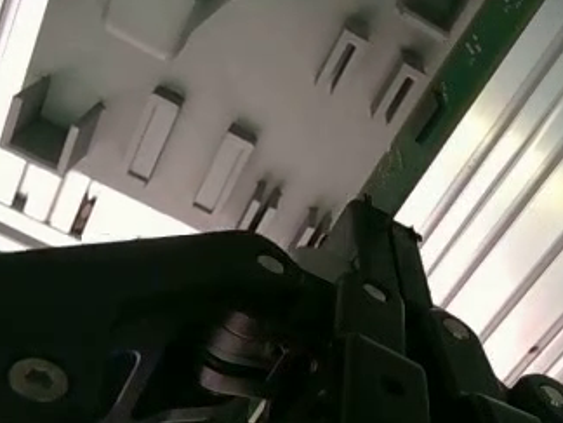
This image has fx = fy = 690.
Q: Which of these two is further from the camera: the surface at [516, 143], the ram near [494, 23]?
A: the surface at [516, 143]
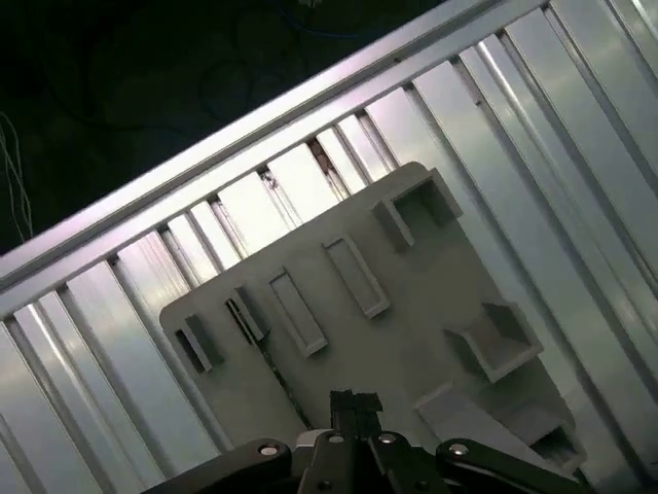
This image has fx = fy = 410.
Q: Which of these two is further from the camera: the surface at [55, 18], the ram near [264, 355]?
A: the surface at [55, 18]
